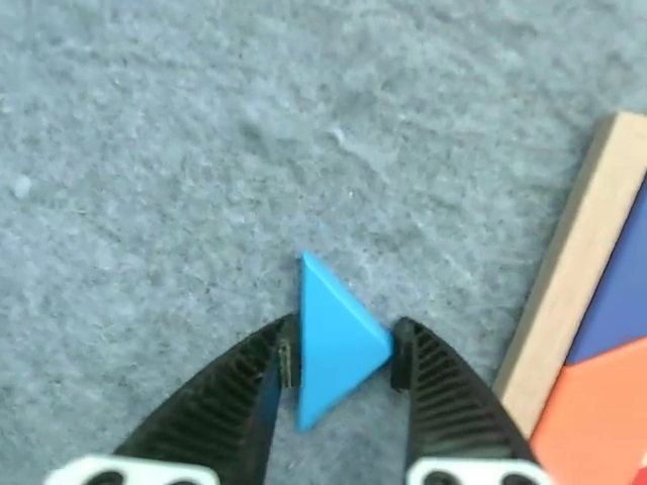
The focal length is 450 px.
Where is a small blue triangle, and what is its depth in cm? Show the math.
Location: (333, 345)
Endpoints: (299, 340), (391, 342)
Apparent span = √((391 - 299)² + (342 - 340)²) = 92 px
Physical span ≈ 2.3 cm
Depth = focal length · physical span / apparent span = 450 · 2.3 / 92 = 11.2 cm
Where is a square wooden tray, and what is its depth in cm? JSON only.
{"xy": [566, 293], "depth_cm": 10.6}
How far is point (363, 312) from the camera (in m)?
0.114
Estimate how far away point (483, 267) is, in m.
0.116
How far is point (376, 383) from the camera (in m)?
0.123
